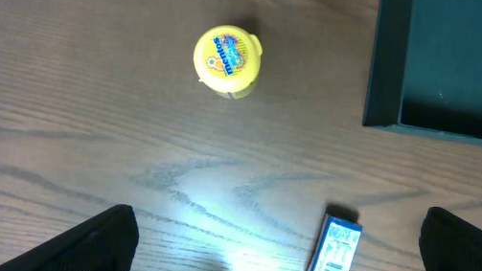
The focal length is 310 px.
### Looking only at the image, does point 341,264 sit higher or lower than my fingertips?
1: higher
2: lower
2

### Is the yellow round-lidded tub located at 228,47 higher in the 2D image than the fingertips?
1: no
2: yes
2

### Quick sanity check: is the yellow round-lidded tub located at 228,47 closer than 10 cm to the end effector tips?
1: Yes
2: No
2

